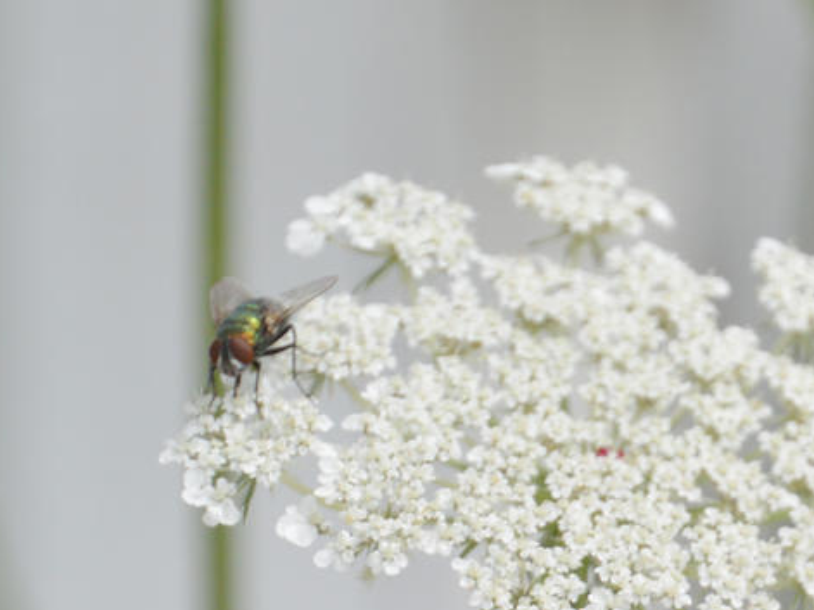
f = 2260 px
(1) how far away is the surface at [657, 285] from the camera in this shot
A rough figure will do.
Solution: I'd say 147 mm.
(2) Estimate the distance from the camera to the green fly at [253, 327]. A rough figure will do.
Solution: Somewhere near 144 mm.
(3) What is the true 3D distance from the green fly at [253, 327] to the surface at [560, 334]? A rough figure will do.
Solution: Roughly 20 mm.
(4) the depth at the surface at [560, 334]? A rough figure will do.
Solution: About 147 mm from the camera.
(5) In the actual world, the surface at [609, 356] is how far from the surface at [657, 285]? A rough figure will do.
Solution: Straight line: 6 mm.
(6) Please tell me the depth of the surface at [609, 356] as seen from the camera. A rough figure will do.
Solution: Its depth is about 144 mm.
